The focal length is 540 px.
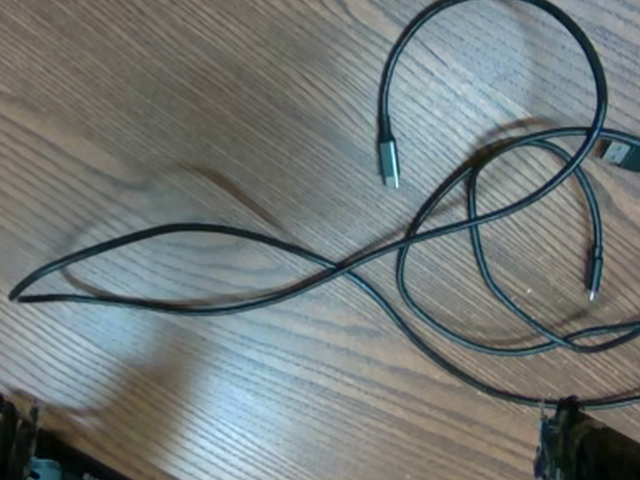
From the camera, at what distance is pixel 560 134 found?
332mm

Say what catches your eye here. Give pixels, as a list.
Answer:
- cables (540,258)

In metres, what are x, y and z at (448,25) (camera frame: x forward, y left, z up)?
(0.315, -0.073, 0.123)

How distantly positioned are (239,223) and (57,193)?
11.8cm

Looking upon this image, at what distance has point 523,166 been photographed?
339 millimetres

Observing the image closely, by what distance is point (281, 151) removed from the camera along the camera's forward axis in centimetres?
33.4

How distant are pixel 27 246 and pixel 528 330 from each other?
338 mm

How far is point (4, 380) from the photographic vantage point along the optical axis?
37.5cm

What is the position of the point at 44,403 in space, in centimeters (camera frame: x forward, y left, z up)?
(38.1, 20.0, -11.9)

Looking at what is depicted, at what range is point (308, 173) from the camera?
0.338 meters

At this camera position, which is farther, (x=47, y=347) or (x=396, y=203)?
(x=47, y=347)

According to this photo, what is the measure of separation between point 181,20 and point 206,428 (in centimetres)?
27.5

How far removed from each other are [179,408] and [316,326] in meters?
0.118

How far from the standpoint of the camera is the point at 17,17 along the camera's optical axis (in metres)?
0.309

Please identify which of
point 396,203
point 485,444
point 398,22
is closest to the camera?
point 398,22

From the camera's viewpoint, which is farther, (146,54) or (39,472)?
(39,472)

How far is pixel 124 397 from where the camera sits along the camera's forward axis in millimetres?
381

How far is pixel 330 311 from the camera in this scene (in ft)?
1.194
